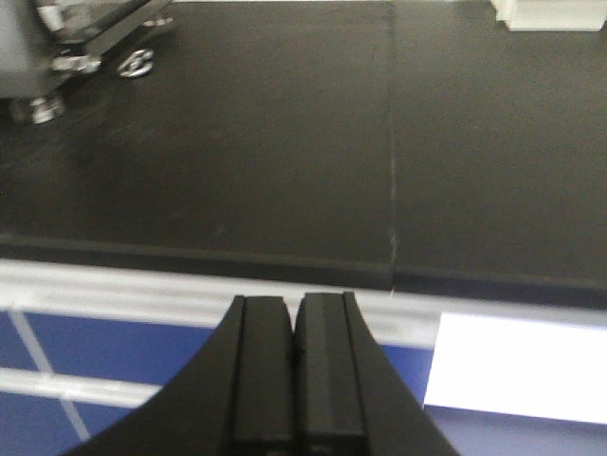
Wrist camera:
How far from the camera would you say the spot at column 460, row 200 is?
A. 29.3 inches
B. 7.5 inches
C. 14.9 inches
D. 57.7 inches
C. 14.9 inches
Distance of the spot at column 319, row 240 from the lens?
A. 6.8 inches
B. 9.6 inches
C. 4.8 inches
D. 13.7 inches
D. 13.7 inches
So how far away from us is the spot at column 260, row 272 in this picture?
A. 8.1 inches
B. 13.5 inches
B. 13.5 inches
